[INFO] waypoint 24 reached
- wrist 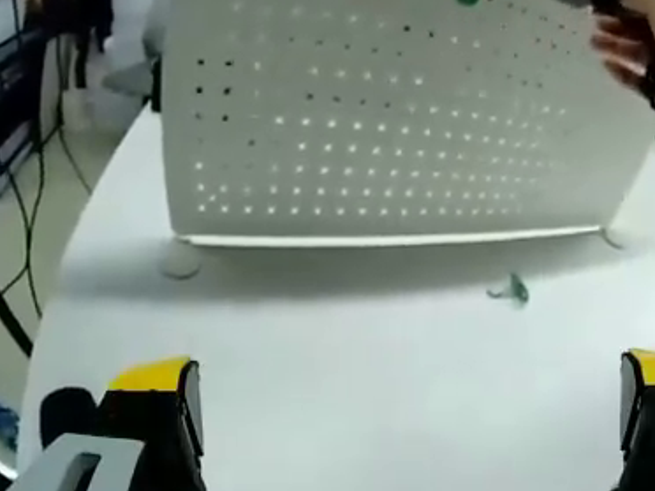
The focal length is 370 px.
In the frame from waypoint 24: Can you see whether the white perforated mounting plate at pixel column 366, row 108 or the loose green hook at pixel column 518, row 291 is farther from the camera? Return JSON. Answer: {"value": "loose green hook"}
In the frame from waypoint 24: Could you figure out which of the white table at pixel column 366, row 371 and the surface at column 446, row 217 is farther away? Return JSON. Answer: {"value": "surface at column 446, row 217"}
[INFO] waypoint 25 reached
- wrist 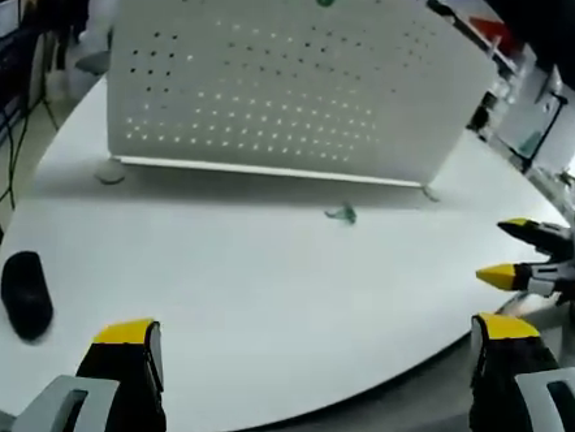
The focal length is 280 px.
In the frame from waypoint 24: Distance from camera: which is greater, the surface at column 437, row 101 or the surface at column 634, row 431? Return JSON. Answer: {"value": "surface at column 437, row 101"}
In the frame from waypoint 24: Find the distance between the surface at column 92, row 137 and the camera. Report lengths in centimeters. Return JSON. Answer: {"value_cm": 204.5}
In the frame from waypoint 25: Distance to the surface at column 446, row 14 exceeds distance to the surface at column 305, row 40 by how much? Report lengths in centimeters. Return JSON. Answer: {"value_cm": 97.6}
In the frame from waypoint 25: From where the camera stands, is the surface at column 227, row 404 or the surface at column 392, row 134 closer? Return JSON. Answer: {"value": "surface at column 227, row 404"}
